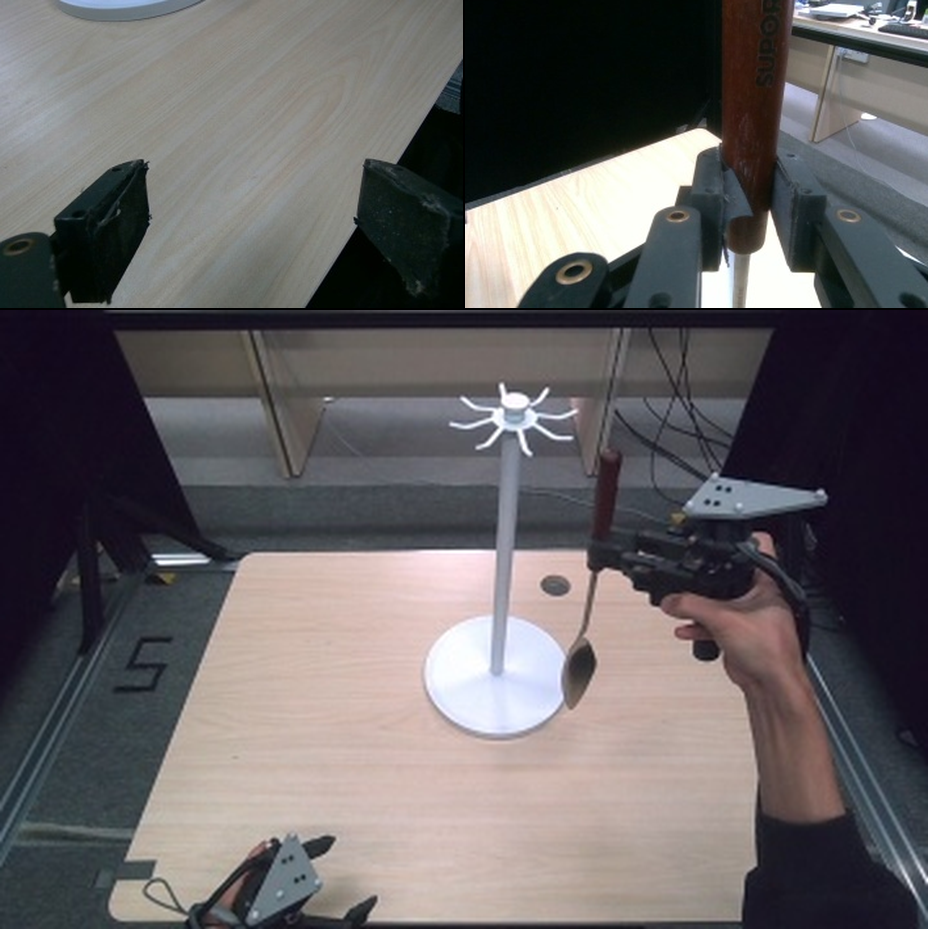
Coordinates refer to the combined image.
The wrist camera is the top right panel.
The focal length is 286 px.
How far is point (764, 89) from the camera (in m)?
0.079
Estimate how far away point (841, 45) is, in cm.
105.4
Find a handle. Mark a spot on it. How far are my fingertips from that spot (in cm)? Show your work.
Where the fingertips would meet: at (741, 167), depth ≈ 11.2 cm
Handle: at (753, 92), depth ≈ 7.9 cm
Forward = object depth - fingertip depth = 7.9 - 11.2 = -3.3 cm
Right of the fingertips ≈ 0.1 cm
Down from the fingertips ≈ -2.3 cm
Total distance = √(forward² + right² + down²) = √((-3.3)² + 0.1² + (-2.3)²) = 4.0 cm
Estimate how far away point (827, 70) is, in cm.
159.6
